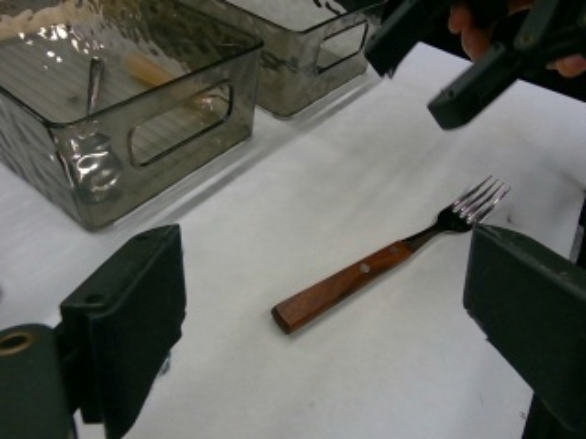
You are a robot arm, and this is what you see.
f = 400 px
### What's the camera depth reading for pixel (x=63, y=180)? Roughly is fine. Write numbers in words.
Two hundred eleven millimetres.

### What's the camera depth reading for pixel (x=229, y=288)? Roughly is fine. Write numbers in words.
Two hundred twenty-five millimetres.

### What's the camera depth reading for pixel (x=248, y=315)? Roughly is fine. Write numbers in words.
Two hundred fifteen millimetres.

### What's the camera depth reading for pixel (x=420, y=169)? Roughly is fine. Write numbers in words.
Three hundred twenty-six millimetres.

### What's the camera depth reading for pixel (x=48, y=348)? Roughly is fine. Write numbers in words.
Sixty-one millimetres.

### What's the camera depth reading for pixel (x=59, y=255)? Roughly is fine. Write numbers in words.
Two hundred twenty-three millimetres.

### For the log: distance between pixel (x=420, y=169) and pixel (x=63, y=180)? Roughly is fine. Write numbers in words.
Two hundred fifty-five millimetres.

